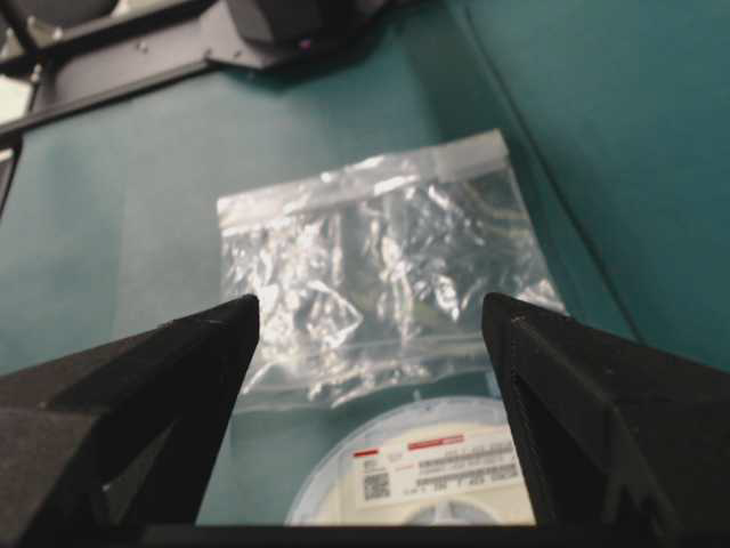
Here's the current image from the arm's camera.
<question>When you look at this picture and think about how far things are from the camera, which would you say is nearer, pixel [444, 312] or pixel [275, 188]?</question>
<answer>pixel [444, 312]</answer>
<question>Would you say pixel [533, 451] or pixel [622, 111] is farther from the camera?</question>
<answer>pixel [622, 111]</answer>
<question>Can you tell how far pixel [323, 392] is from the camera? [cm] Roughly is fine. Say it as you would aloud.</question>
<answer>forty-five centimetres</answer>
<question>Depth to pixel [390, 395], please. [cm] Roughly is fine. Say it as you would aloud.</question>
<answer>forty-four centimetres</answer>
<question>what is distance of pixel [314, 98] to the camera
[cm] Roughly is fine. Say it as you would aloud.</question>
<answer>sixty-six centimetres</answer>
